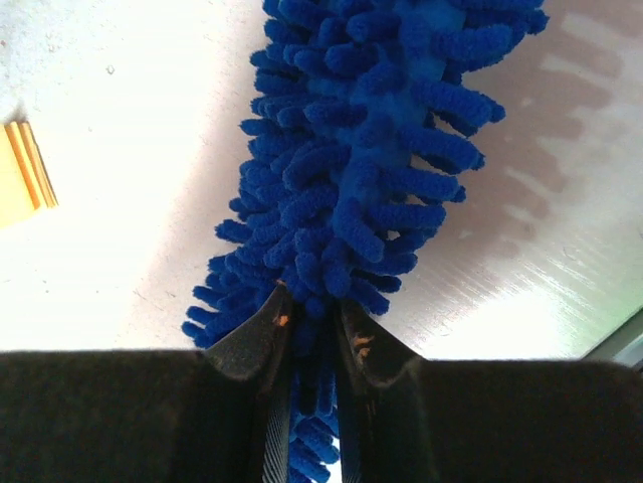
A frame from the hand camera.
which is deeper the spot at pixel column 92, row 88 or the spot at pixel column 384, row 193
the spot at pixel column 92, row 88
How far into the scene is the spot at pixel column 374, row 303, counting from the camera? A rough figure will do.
approx. 5 inches
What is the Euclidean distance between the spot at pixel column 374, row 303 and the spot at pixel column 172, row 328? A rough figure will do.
approx. 6 inches
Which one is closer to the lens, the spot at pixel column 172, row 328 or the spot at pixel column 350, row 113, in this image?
the spot at pixel column 350, row 113
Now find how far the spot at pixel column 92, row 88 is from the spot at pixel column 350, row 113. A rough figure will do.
approx. 6 inches
